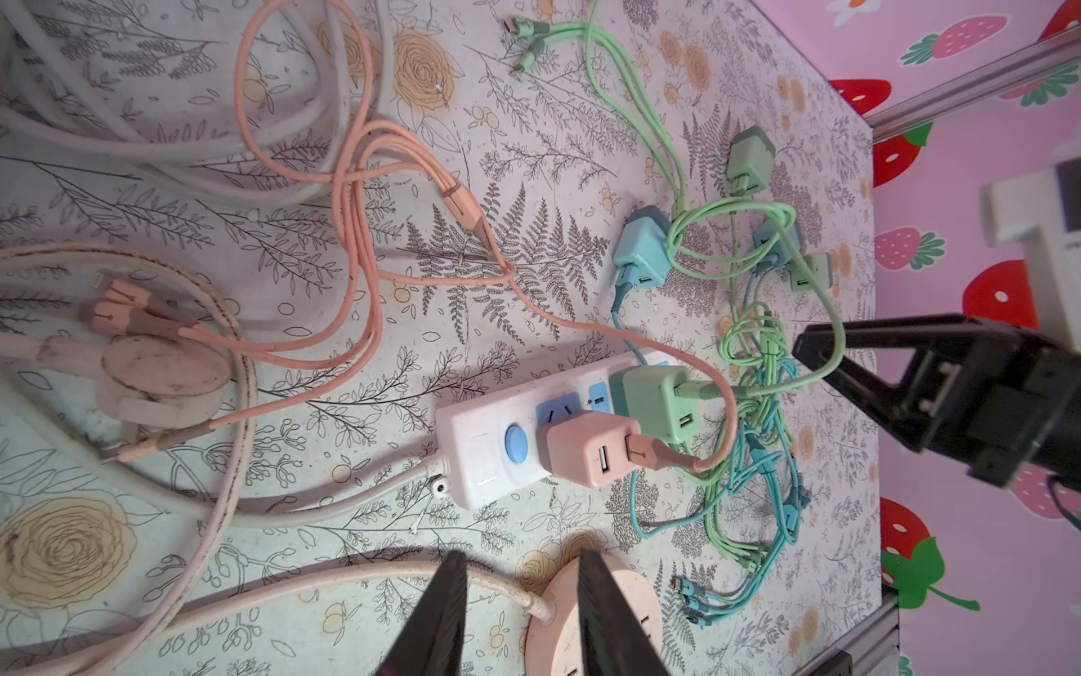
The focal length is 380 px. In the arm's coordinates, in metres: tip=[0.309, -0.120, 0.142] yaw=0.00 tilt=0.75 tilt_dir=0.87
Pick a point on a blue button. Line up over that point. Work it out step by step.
Blue button: pixel (516, 442)
Where the gripper would land: (403, 480)
Error right in the picture ≈ 0.057 m
Error up in the picture ≈ 0.015 m
Picture right, in the arm's axes = (cos(yaw), sin(yaw)) = (cos(0.00), sin(0.00)) = (1.000, 0.000)
Picture up, in the arm's axes = (-sin(yaw), cos(yaw)) = (0.000, 1.000)
Move = error right · picture right + error up · picture up = 0.057 · (1.000, 0.000) + 0.015 · (0.000, 1.000) = (0.057, 0.015) m
New position = tip + move = (0.309, -0.120) + (0.057, 0.015) = (0.366, -0.105) m
Length of the move = √(0.057² + 0.015²) = 0.059 m
Lined up to begin with (within 0.02 m)? 0.059 ≥ 0.02, so no
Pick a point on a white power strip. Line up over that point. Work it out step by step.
White power strip: pixel (486, 428)
Where the gripper would land: (403, 480)
Error right in the picture ≈ 0.040 m
Error up in the picture ≈ 0.023 m
Picture right, in the arm's axes = (cos(yaw), sin(yaw)) = (cos(0.00), sin(0.00)) = (1.000, 0.000)
Picture up, in the arm's axes = (-sin(yaw), cos(yaw)) = (0.000, 1.000)
Move = error right · picture right + error up · picture up = 0.040 · (1.000, 0.000) + 0.023 · (0.000, 1.000) = (0.040, 0.023) m
New position = tip + move = (0.309, -0.120) + (0.040, 0.023) = (0.349, -0.097) m
Length of the move = √(0.040² + 0.023²) = 0.046 m
Lined up to begin with (within 0.02 m)? 0.046 ≥ 0.02, so no
